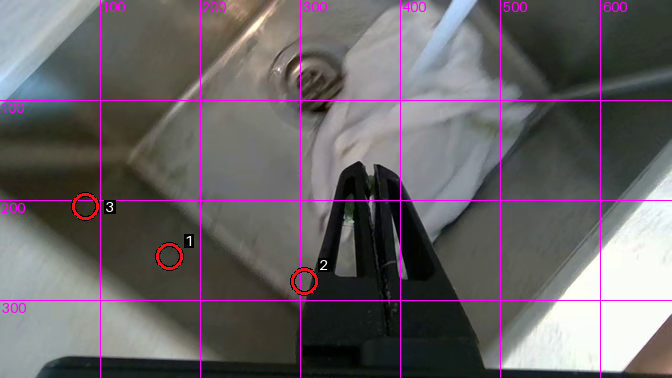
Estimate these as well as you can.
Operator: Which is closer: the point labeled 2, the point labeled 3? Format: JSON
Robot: {"estimate": "point labeled 3"}
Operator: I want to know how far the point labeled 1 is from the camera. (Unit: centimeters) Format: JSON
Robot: {"estimate_cm": 33.4}
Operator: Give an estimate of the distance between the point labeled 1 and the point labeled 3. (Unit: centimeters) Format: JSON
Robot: {"estimate_cm": 8.6}
